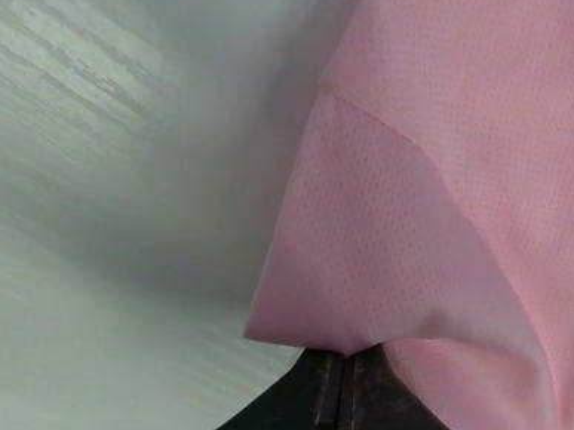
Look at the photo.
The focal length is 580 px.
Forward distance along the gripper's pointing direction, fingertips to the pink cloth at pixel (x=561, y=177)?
0.027 m forward.
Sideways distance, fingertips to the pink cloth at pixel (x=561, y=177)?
For the pink cloth at pixel (x=561, y=177): 0.053 m to the right.
